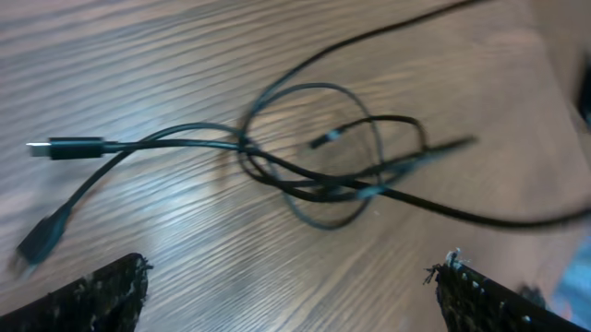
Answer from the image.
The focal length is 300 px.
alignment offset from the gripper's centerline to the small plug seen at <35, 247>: left by 158mm; down by 52mm
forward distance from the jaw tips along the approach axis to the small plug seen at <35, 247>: 70mm
